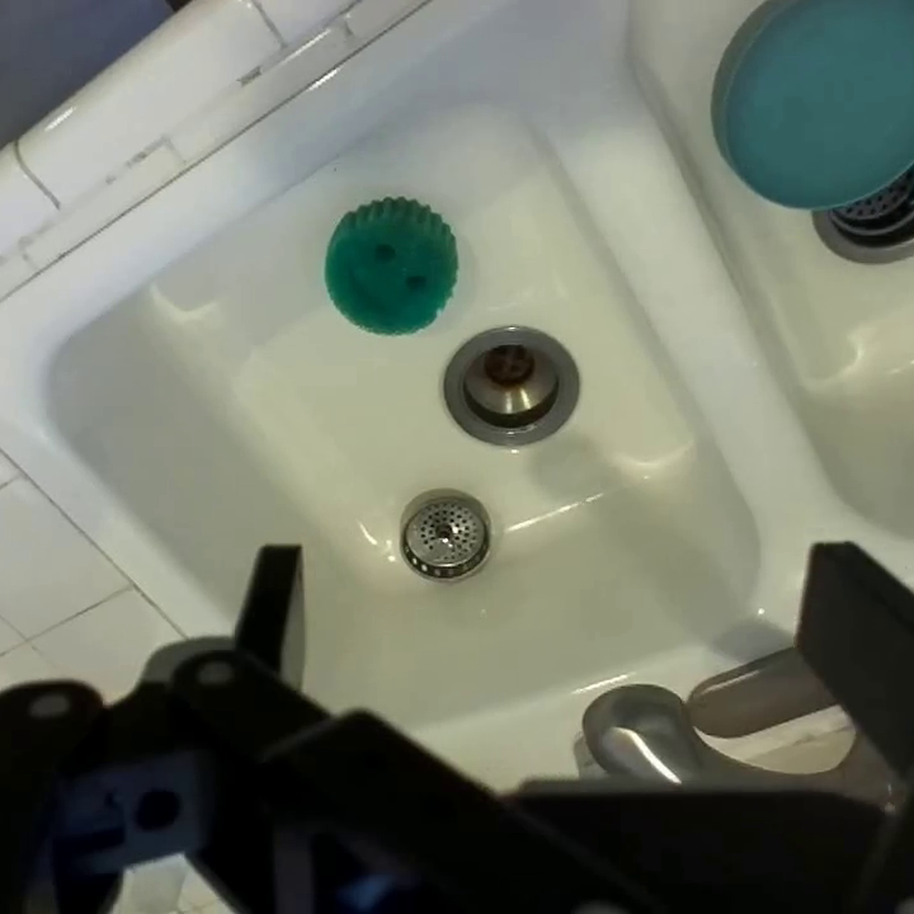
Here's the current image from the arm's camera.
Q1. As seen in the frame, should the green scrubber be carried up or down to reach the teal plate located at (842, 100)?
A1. up

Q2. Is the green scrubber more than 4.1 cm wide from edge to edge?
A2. Yes

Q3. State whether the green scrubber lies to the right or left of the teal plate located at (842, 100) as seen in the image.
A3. left

